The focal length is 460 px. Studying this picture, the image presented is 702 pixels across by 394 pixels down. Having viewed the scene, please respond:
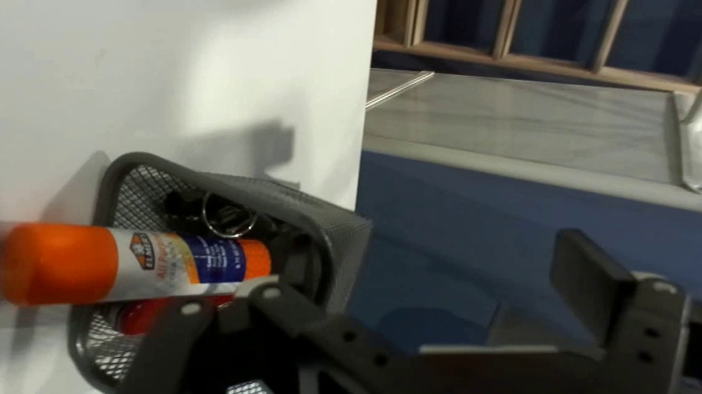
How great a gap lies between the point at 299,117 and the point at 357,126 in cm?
7.4

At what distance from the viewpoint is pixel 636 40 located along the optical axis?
1563 mm

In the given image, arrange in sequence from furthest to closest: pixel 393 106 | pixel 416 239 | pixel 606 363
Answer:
pixel 416 239 → pixel 393 106 → pixel 606 363

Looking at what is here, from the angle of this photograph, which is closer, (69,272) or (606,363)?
(606,363)

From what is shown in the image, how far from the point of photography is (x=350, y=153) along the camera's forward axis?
13.46 inches

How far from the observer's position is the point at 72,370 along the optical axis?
0.19 m

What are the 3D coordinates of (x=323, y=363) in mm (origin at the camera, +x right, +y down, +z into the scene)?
(-5, 33, 90)

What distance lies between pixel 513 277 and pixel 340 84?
0.54m

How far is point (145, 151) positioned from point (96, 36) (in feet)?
0.16

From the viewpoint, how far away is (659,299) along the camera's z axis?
10.9 centimetres

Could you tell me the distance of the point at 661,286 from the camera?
11.6 centimetres

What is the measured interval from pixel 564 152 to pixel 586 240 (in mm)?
364

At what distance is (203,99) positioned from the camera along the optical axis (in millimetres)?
203

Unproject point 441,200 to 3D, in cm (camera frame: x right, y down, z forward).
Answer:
(17.3, 0.7, 87.4)

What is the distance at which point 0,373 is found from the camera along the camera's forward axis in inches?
6.40

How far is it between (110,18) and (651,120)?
0.57 meters

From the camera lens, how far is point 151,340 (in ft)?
0.32

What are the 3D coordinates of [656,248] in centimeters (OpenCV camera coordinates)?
(49.9, 8.5, 75.2)

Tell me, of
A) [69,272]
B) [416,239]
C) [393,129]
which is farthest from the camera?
[416,239]

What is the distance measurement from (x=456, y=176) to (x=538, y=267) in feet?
0.87

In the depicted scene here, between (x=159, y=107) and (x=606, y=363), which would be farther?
(x=159, y=107)

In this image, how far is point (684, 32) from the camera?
1491 mm

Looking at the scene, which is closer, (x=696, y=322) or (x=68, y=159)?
(x=696, y=322)
